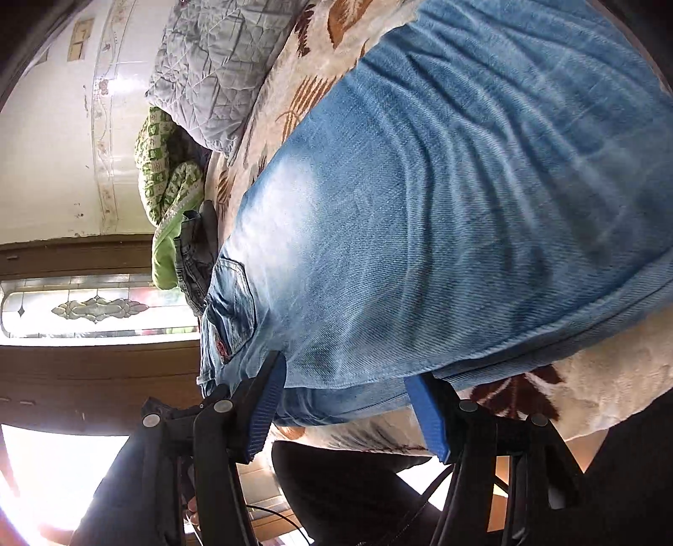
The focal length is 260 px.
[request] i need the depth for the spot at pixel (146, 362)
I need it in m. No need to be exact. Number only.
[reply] 0.88
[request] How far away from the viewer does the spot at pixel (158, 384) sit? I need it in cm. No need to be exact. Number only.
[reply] 87
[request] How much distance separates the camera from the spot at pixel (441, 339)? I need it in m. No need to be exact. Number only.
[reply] 0.10
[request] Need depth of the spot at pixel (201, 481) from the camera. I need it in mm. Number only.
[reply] 42
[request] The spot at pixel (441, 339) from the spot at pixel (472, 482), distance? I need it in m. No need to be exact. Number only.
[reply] 0.06
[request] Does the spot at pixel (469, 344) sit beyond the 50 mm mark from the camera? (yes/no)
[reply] Yes.
